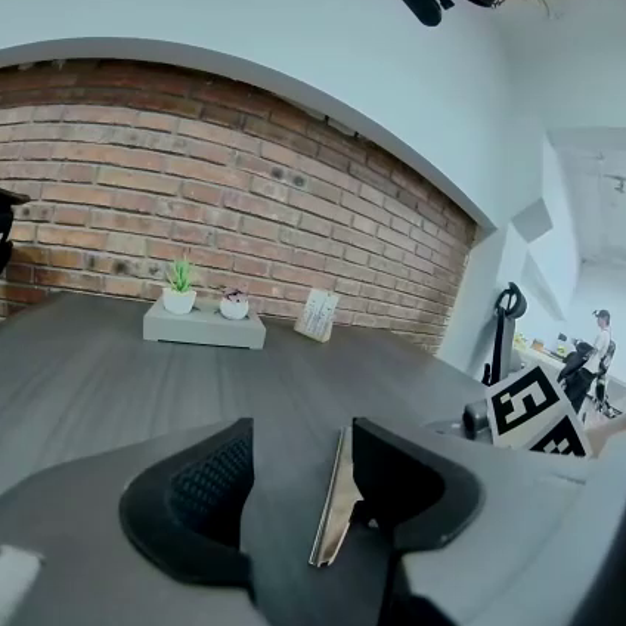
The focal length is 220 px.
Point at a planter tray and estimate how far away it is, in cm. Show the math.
Position in the image: (201, 327)
Edges: (143, 317), (263, 327)
Size in pixels = √((263 - 143)² + (327 - 317)²) = 120 px
Actual size ≈ 23.5 cm
Depth = focal length × actual size / size in pixels = 220 × 23.5 / 120 = 43.1 cm
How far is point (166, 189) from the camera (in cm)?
49.6
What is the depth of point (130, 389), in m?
0.247
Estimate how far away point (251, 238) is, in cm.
62.8
